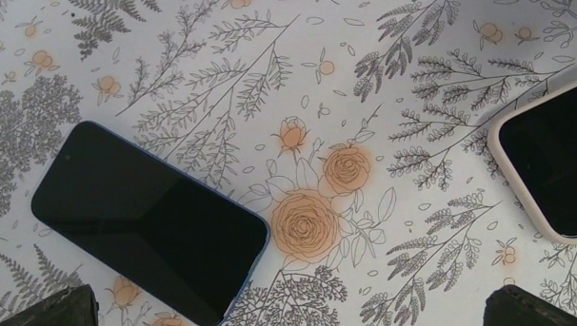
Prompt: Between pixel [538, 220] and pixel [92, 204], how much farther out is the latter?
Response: Roughly 3.4 cm.

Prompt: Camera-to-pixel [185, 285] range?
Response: Roughly 23.8 cm.

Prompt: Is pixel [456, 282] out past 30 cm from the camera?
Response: No.

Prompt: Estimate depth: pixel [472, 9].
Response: Roughly 25.2 cm.

